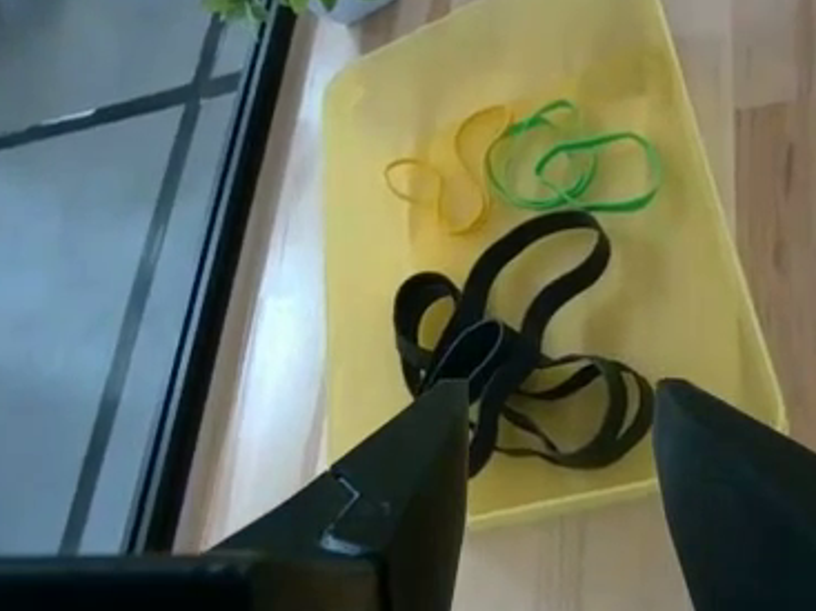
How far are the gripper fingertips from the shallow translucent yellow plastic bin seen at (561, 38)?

It measures 323 mm.

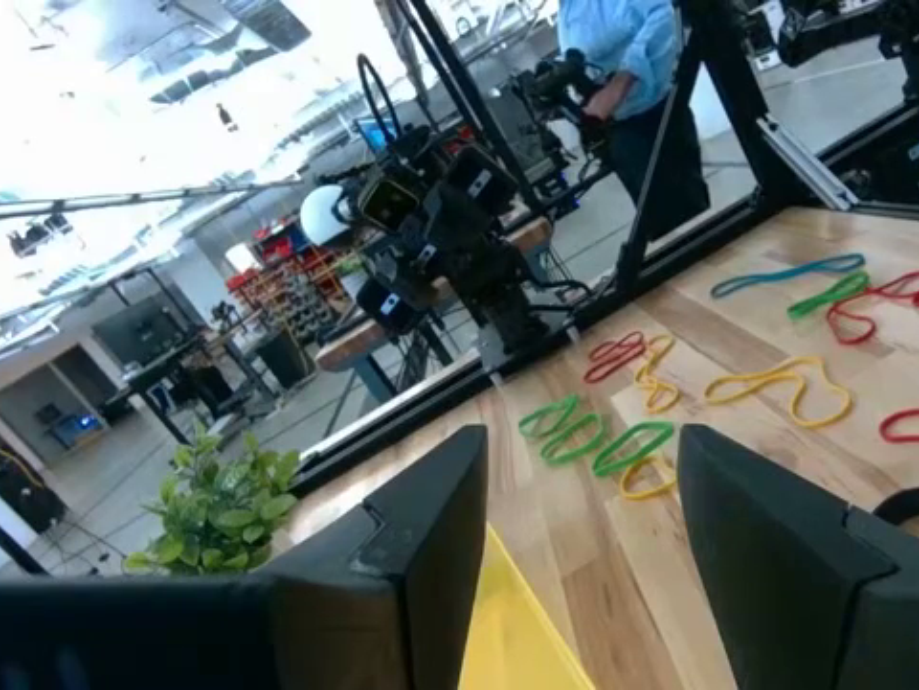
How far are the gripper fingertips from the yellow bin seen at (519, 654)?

It measures 286 mm.

